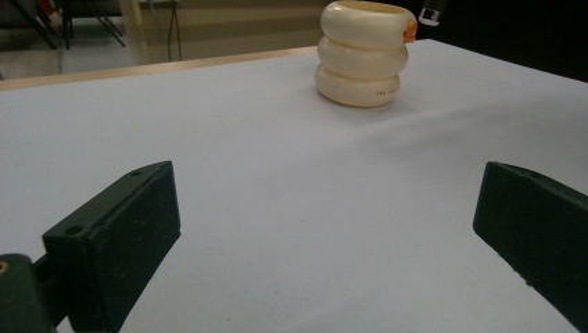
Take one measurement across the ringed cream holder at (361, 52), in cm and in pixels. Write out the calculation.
Real size ≈ 9.7 cm
Edge pixels: (318, 49), (407, 59)
Size in the image = √((407 - 318)² + (59 - 49)²) = 90 px
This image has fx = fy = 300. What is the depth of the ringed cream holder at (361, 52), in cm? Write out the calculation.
Depth = focal length · real size / size in the image = 300 · 9.7 / 90 = 32.3 cm
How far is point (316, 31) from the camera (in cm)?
169.8
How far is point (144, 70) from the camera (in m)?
0.447
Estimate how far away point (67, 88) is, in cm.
33.3
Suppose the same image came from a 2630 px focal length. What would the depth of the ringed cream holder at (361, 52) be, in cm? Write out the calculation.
Depth = focal length · real size / size in the image = 2630 · 9.7 / 90 = 283.5 cm
